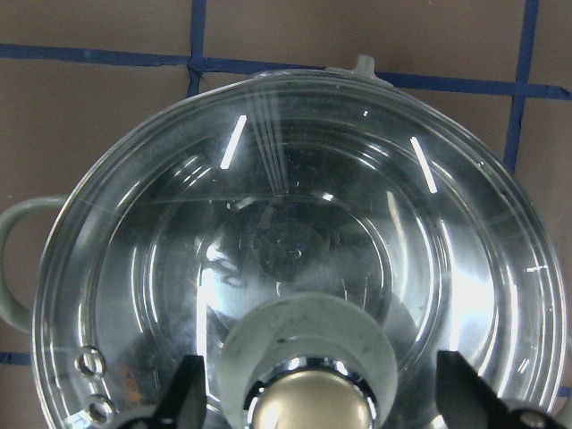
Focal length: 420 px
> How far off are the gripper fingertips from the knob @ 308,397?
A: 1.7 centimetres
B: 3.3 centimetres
B
